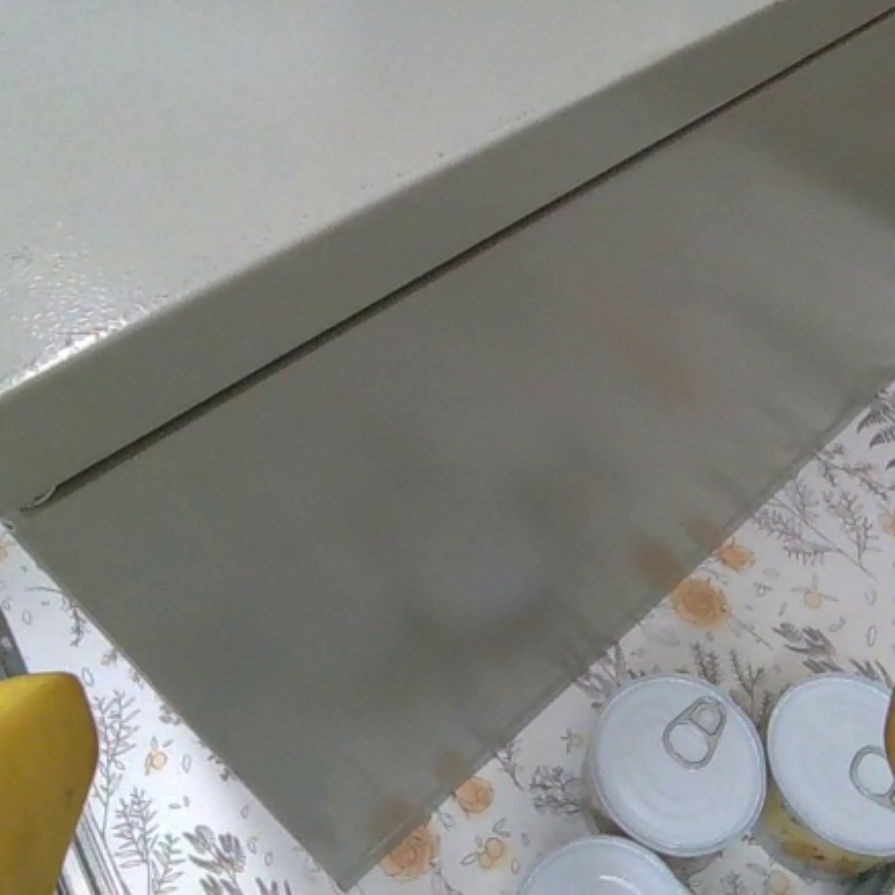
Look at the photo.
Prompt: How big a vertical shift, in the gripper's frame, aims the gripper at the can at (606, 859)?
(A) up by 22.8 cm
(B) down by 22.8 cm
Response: (B) down by 22.8 cm

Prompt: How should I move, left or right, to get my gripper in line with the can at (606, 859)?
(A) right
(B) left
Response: (A) right

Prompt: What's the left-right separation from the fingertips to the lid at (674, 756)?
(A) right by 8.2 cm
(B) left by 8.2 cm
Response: (A) right by 8.2 cm

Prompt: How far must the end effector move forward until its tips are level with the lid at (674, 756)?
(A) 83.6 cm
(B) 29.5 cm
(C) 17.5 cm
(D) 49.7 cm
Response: (C) 17.5 cm

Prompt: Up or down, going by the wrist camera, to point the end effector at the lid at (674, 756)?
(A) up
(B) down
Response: (B) down

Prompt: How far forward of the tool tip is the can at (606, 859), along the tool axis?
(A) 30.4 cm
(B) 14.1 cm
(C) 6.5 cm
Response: (B) 14.1 cm

